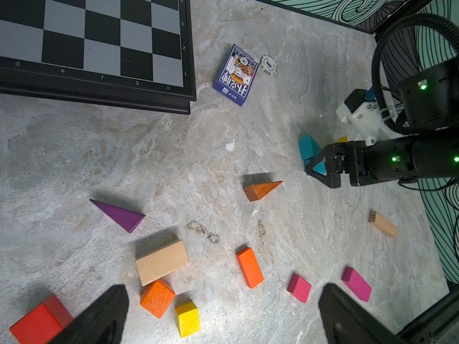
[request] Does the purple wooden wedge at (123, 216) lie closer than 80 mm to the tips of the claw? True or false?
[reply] false
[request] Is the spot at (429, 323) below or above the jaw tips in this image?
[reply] below
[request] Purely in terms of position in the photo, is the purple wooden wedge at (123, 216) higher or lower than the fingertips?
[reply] higher
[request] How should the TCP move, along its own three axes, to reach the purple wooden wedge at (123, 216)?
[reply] 114 mm left; 52 mm down; 127 mm forward
